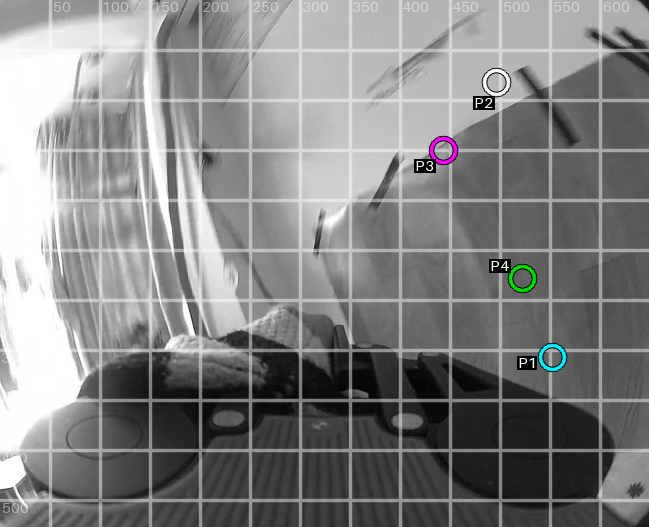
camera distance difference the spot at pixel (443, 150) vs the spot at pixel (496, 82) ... 9.9cm
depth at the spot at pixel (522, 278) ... 40.1cm
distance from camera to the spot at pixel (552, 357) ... 37.6cm
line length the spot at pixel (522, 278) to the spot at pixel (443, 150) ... 24.5cm
